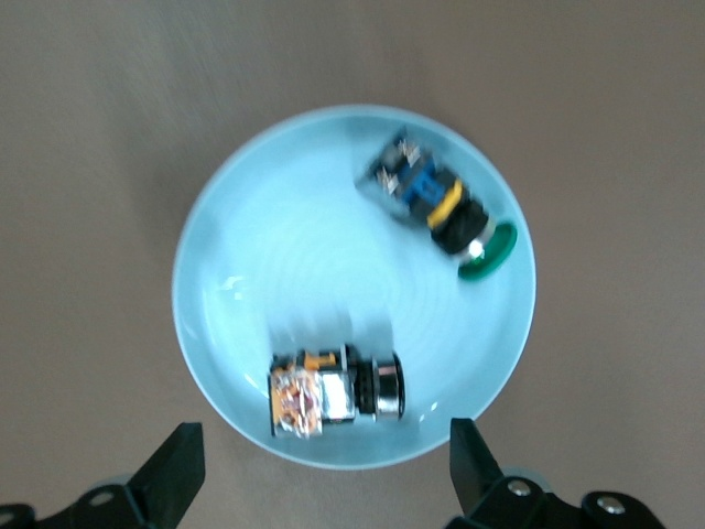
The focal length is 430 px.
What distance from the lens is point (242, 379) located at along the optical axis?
226 mm

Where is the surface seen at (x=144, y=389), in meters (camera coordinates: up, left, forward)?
(-0.063, 0.111, 0.223)

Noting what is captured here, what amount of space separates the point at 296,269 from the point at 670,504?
0.980 ft

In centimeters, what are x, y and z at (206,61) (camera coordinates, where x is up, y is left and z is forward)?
(10.1, 7.2, 20.5)

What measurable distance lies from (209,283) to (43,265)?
0.262 ft

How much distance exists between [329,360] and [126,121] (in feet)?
0.503

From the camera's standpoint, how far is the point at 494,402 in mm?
256

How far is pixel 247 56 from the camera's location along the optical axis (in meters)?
0.207

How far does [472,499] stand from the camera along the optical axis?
0.121 metres

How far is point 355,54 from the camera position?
8.46 inches

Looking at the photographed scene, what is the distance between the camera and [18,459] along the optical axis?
218 mm

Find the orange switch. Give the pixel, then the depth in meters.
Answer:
(331,392), 0.209 meters

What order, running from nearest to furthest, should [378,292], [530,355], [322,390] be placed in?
[322,390], [378,292], [530,355]

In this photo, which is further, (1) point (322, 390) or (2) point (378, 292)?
(2) point (378, 292)

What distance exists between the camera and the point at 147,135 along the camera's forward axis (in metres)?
0.206

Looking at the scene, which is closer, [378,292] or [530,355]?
[378,292]

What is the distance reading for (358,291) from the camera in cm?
23.1

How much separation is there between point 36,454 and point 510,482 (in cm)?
23.7
